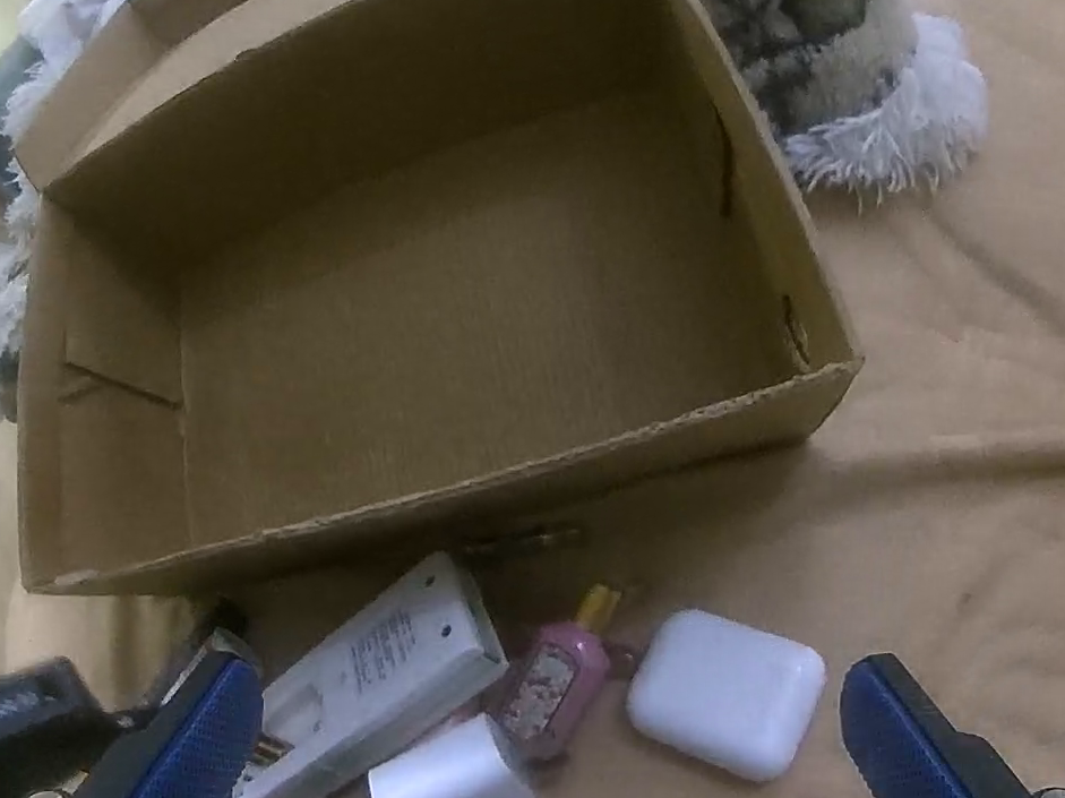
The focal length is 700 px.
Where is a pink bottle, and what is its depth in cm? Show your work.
Location: (550, 692)
Opposite edges: (531, 649), (600, 691)
Apparent size = √((600 − 531)² + (691 − 649)²) = 81 px
Physical size ≈ 2.5 cm
Depth = focal length × physical size ÷ apparent size = 700 × 2.5 ÷ 81 = 21.6 cm
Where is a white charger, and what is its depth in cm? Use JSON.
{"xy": [720, 692], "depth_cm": 19.1}
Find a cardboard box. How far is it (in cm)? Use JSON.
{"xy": [424, 216], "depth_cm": 30.3}
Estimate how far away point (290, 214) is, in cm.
31.9
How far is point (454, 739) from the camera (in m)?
0.191
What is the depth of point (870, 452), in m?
0.226
